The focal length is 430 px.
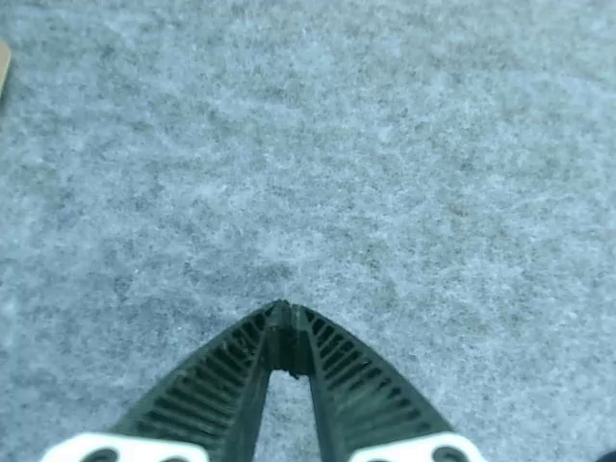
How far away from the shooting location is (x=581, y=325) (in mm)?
142

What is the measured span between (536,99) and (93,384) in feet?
0.583

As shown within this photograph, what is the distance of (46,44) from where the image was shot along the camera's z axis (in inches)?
6.17

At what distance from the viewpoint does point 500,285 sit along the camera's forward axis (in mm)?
144

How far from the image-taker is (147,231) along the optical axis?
5.58 inches

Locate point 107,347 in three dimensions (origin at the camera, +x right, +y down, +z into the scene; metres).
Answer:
(-0.065, 0.035, 0.133)

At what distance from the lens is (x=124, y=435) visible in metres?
0.076

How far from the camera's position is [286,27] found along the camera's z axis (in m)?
0.163

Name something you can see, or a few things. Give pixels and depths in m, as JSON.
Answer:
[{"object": "carpet", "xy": [385, 144], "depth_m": 0.154}]

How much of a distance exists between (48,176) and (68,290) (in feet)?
0.130

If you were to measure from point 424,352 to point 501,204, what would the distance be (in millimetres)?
57

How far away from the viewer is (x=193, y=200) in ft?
0.477

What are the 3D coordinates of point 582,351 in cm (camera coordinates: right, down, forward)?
(8.5, 3.9, 14.0)

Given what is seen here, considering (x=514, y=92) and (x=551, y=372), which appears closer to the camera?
(x=551, y=372)

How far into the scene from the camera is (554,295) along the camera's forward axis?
0.471ft

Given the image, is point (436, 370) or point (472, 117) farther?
point (472, 117)

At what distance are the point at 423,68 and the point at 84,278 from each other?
138 millimetres
